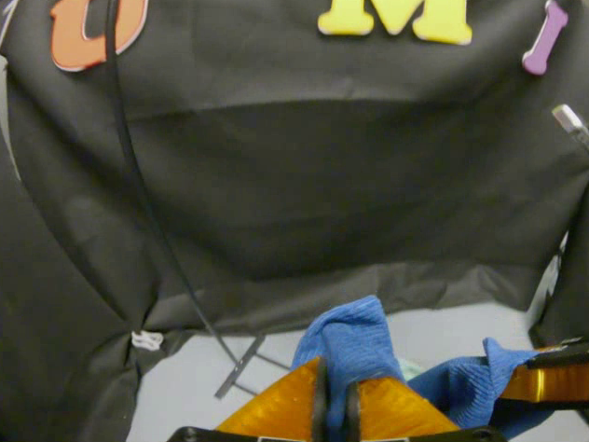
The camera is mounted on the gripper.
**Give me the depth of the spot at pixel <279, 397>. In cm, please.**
10.1 cm

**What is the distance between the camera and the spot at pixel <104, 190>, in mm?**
622 mm

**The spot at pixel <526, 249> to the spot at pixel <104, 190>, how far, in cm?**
132.0 cm

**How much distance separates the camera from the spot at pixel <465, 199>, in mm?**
762 mm

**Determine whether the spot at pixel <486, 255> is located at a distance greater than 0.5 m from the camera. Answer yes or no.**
yes

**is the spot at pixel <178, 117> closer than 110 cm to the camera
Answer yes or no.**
yes

